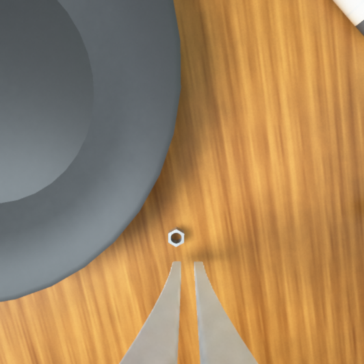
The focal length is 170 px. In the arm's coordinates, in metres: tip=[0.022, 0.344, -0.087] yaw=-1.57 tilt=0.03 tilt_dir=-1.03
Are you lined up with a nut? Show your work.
Nut: at (176, 241)
Spot straight below the gripper: (187, 258)
Error right in the picture ~ -0.007 m
Error up in the picture ~ 0.012 m
Picture right, in the arm's axes = (cos(yaw), sin(yaw)) = (cos(-1.57), sin(-1.57)) = (0.001, -1.000)
Picture up, in the arm's axes = (-sin(yaw), cos(yaw)) = (1.000, 0.001)
Move = error right * picture right + error up * picture up = -0.007 * (0.001, -1.000) + 0.012 * (1.000, 0.001) = (0.012, 0.007) m
New position = tip + move = (0.022, 0.344) + (0.012, 0.007) = (0.034, 0.351) m
Distance to move = sqrt(0.012**2 + 0.007**2) = 0.014 m
Lined up (within 0.02 m)? 0.014 < 0.02, so yes
